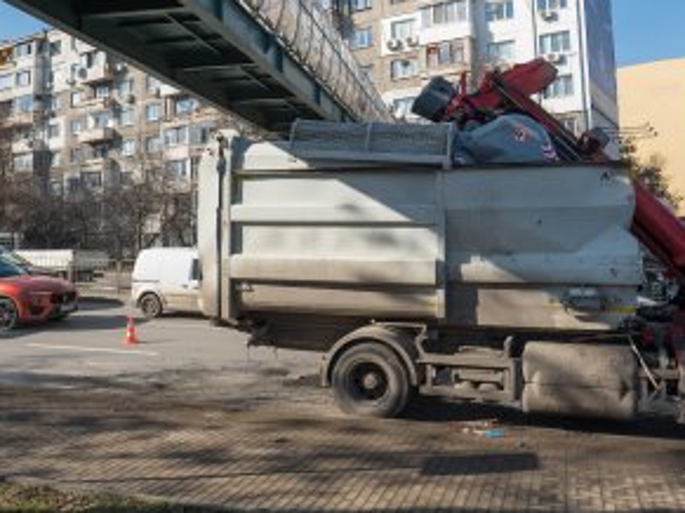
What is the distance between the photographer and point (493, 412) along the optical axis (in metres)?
8.25

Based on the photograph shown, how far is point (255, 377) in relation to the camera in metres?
10.5

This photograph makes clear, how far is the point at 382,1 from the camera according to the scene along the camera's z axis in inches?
1826

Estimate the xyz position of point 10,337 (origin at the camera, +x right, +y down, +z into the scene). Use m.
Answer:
(-6.98, 1.64, 15.17)

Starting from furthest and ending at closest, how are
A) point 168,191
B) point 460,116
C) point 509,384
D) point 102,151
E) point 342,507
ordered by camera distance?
1. point 102,151
2. point 168,191
3. point 460,116
4. point 509,384
5. point 342,507

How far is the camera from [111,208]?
44981 mm

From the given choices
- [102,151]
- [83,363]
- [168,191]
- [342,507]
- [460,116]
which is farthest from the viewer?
[102,151]

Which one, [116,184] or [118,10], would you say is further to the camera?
[116,184]

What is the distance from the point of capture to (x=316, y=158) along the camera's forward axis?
7598 millimetres

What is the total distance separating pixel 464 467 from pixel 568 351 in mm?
1715

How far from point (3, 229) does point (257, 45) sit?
1657 inches

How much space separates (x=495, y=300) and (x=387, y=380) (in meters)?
1.61

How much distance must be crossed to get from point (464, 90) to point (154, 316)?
12.7 meters

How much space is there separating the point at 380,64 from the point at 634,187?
134ft

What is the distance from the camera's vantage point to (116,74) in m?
59.7

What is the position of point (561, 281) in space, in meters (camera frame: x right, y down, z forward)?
(2.26, 0.24, 6.77)

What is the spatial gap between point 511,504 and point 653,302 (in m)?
3.84

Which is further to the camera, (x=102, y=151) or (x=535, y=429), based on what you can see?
(x=102, y=151)

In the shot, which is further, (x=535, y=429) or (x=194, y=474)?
(x=535, y=429)

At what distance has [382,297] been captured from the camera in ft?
24.8

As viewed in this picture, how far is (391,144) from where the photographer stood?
7413 mm

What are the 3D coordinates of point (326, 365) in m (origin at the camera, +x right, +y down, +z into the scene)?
(-0.16, 1.24, 8.02)

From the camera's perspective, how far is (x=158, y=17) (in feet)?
30.1
